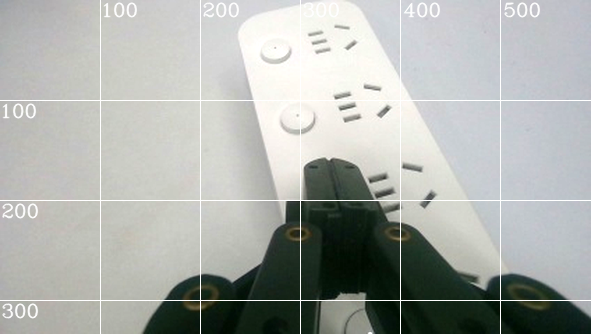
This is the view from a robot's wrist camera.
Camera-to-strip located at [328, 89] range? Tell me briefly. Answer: Looks like 13.5 centimetres.
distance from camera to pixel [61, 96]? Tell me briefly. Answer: Close to 18.0 centimetres.
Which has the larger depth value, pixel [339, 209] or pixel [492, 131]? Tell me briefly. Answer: Probably pixel [492, 131].
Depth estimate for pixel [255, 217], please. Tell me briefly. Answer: Close to 14.2 centimetres.
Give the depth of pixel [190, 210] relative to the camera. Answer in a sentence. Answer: I'd say 14.5 centimetres.
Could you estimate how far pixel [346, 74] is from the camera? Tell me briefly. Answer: 13.9 centimetres.
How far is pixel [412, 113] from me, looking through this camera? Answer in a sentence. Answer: Its depth is about 12.8 centimetres.
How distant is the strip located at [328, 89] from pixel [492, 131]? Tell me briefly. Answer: Just about 9.5 centimetres.
